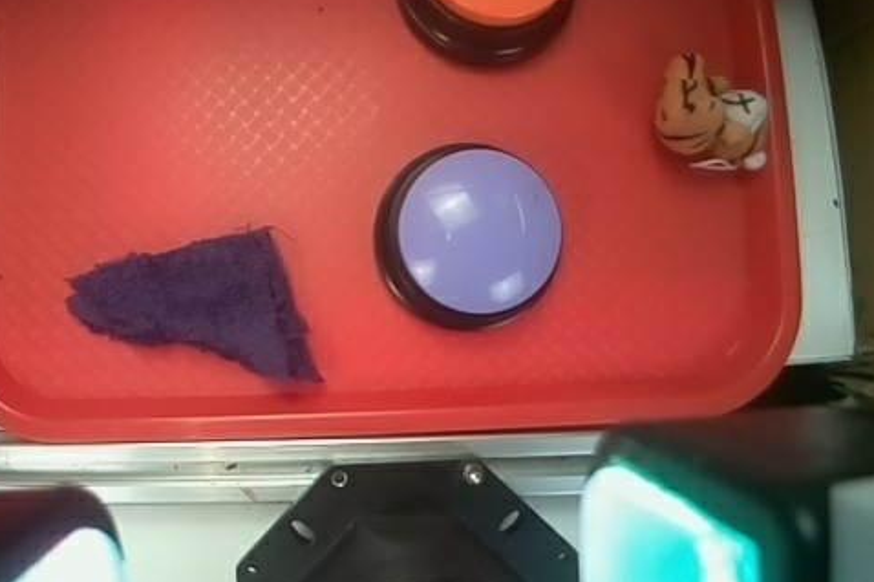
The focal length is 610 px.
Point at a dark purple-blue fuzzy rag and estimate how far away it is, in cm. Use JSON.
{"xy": [203, 302], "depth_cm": 27.3}
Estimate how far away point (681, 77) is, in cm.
27.7
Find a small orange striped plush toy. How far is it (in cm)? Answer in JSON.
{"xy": [708, 112], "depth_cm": 26.5}
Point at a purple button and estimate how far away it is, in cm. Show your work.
Location: (472, 237)
Opposite edges: (375, 237), (562, 237)
Size in pixels = 562 - 375 = 187 px
True size ~ 8.2 cm
Distance from the camera = focal length * true size / size in pixels = 610 * 8.2 / 187 = 26.7 cm
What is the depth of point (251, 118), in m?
0.290
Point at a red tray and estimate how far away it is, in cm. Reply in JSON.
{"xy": [165, 41], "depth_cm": 29.1}
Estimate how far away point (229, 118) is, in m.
0.290
